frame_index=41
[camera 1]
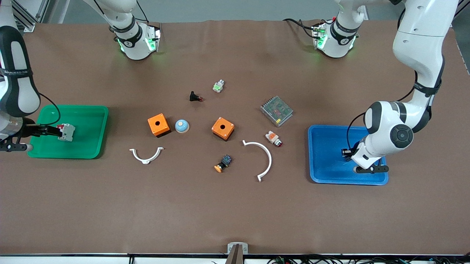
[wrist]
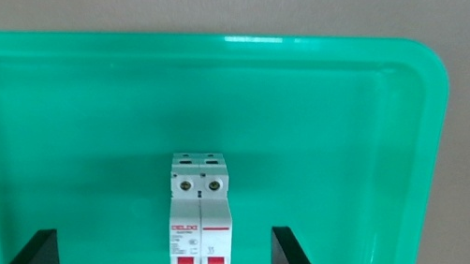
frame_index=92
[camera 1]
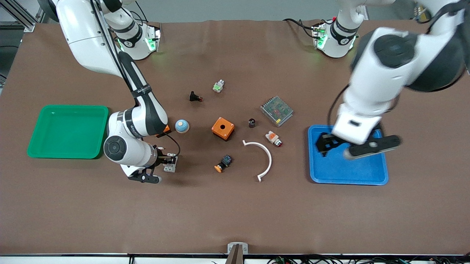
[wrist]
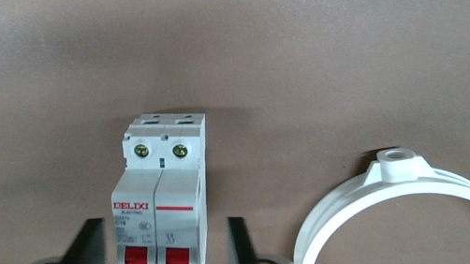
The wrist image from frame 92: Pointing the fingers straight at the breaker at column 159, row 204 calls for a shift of 0.00 metres left and 0.02 metres up.
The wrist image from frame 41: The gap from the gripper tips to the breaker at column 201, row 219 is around 0.05 metres.
